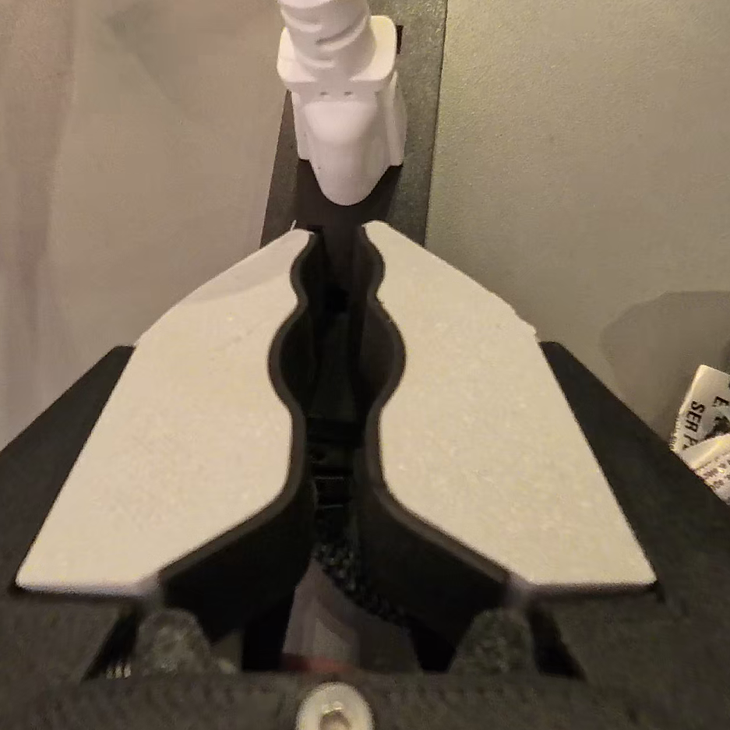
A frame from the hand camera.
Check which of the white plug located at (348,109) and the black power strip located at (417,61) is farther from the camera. The black power strip
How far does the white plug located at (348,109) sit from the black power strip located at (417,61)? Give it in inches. 1.8 inches
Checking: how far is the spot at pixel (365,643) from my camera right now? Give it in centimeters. 15.1 centimeters
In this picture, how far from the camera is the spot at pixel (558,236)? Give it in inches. 6.6 inches
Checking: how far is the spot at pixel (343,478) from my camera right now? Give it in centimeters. 14.0 centimeters
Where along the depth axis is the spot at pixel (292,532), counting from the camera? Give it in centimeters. 7.3 centimeters
